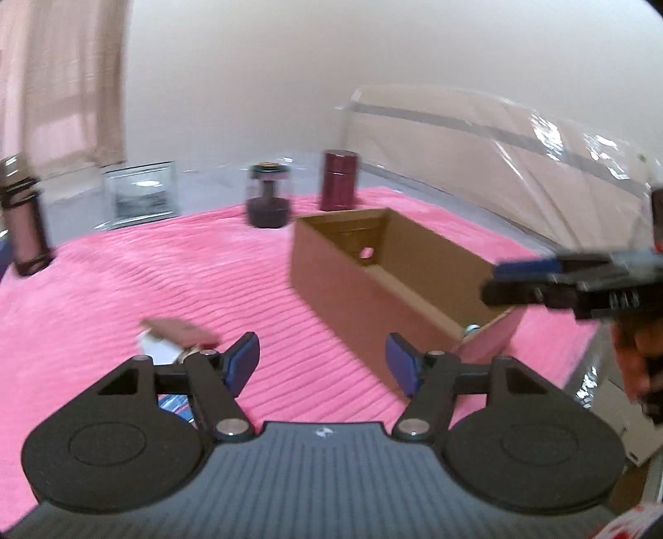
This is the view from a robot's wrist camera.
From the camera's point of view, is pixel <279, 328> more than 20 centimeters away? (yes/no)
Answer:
yes
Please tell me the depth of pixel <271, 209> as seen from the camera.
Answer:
about 77.0 centimeters
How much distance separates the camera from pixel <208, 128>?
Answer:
about 128.6 centimeters
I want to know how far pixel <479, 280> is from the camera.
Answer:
about 44.6 centimeters
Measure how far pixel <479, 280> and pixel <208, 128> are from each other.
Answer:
about 132.4 centimeters
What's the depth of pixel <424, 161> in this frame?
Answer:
about 132.1 centimeters
